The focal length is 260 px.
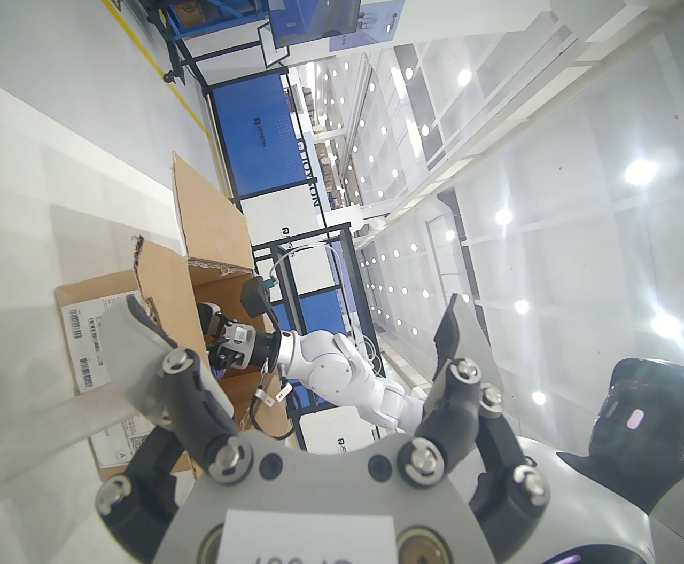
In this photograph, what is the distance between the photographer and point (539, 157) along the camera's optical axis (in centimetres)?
356.8

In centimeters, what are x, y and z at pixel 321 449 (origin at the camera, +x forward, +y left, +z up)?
(354.0, 7.1, -228.6)

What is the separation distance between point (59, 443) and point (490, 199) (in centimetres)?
565.8

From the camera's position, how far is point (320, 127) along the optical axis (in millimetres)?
5636

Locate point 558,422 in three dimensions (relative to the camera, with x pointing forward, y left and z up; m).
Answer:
(4.042, -3.923, -2.290)

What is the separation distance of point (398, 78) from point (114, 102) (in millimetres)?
5499

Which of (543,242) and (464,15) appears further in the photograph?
(543,242)

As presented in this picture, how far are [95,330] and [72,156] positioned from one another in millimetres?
263

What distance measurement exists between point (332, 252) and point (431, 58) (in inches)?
173.40

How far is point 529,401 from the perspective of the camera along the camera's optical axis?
179.31 inches

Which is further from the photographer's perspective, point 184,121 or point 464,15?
point 464,15

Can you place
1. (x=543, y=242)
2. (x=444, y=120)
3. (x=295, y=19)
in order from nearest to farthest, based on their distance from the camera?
1. (x=295, y=19)
2. (x=543, y=242)
3. (x=444, y=120)

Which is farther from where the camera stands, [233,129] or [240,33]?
[233,129]

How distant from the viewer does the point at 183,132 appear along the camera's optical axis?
2341 mm

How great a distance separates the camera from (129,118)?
1.538 m

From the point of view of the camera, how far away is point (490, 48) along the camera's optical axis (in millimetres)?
3687

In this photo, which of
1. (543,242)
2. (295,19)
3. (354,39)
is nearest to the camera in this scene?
(295,19)

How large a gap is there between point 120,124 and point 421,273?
6846 millimetres

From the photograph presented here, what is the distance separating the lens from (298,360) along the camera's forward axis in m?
0.403

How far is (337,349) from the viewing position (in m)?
0.439

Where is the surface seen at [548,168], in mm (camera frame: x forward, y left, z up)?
(3492, -3189, 1709)

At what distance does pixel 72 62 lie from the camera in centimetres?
109.9

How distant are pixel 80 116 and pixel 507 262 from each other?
5505 mm
